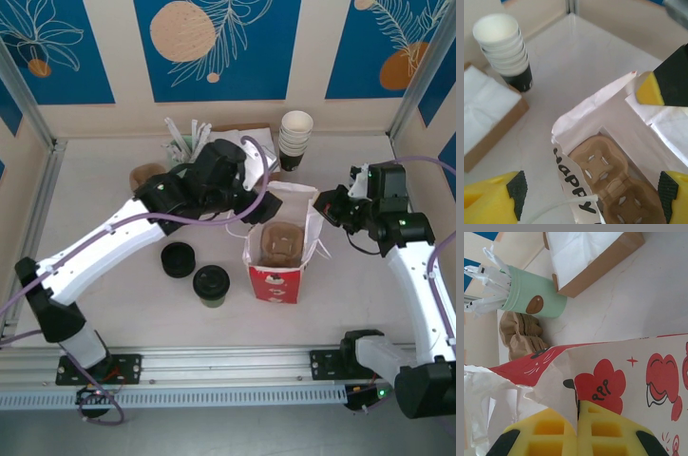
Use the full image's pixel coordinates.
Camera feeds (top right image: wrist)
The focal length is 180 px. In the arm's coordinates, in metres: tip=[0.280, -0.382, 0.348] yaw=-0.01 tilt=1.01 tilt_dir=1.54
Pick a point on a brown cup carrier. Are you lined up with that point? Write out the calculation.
Brown cup carrier: pixel (618, 186)
Going straight down, the gripper lands at: (586, 214)
Gap right in the picture ≈ 0.061 m
Gap up in the picture ≈ 0.044 m
Picture right, in the arm's axes = (cos(yaw), sin(yaw)) = (cos(-0.01), sin(-0.01)) = (1.000, -0.010)
Picture up, in the arm's axes = (-sin(yaw), cos(yaw)) = (0.010, 1.000)
Move = gap right × picture right + gap up × picture up = 0.061 × (1.000, -0.010) + 0.044 × (0.010, 1.000) = (0.061, 0.043) m
Goal = tip + move = (0.280, -0.382) + (0.061, 0.043) = (0.341, -0.339) m
Length of the move = √(0.061² + 0.043²) = 0.075 m
Lined up (within 0.02 m)? 0.075 ≥ 0.02, so no
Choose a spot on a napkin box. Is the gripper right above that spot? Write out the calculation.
Napkin box: pixel (471, 112)
Going straight down, the gripper lands at: (586, 214)
Gap right in the picture ≈ -0.273 m
Gap up in the picture ≈ 0.208 m
Picture right, in the arm's axes = (cos(yaw), sin(yaw)) = (cos(-0.01), sin(-0.01)) = (1.000, -0.010)
Picture up, in the arm's axes = (-sin(yaw), cos(yaw)) = (0.010, 1.000)
Move = gap right × picture right + gap up × picture up = -0.273 × (1.000, -0.010) + 0.208 × (0.010, 1.000) = (-0.271, 0.211) m
Goal = tip + move = (0.280, -0.382) + (-0.271, 0.211) = (0.009, -0.171) m
Length of the move = √((-0.271)² + 0.211²) = 0.343 m
Lined up (within 0.02 m)? 0.343 ≥ 0.02, so no
